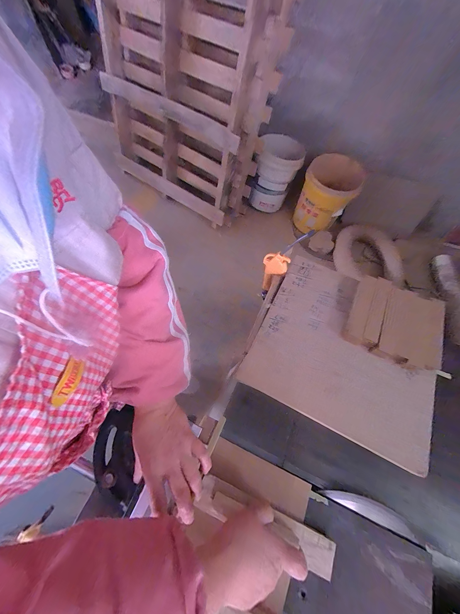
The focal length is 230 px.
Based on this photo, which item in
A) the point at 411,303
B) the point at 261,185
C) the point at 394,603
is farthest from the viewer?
the point at 261,185

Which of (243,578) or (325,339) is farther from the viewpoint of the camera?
(325,339)

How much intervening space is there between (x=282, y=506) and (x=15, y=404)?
0.38 m

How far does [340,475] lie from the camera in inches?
14.42

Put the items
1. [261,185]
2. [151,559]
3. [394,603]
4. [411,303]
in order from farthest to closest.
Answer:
[261,185], [411,303], [394,603], [151,559]

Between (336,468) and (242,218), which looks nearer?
(336,468)

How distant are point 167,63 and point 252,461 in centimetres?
178.7

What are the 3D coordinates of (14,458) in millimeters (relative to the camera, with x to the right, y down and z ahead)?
(-140, 98, 149)

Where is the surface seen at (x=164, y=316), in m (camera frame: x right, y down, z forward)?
(-0.090, 0.012, 0.313)

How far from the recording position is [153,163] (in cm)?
161.8

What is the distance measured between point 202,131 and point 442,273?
5.600ft

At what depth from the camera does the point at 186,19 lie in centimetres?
111.3

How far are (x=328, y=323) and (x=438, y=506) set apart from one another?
32.8cm

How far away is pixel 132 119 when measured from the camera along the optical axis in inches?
60.57

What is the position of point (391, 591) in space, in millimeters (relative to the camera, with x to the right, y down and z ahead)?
(221, 390, 314)

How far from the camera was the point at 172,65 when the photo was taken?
3.981 feet

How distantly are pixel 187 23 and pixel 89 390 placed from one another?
5.605 ft

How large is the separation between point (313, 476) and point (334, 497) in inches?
1.51

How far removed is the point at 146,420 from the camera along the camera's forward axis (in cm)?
32.5

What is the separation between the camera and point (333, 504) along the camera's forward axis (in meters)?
0.35

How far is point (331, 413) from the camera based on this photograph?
0.40m

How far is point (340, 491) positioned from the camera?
35.5 cm

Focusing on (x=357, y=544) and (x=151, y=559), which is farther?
(x=357, y=544)
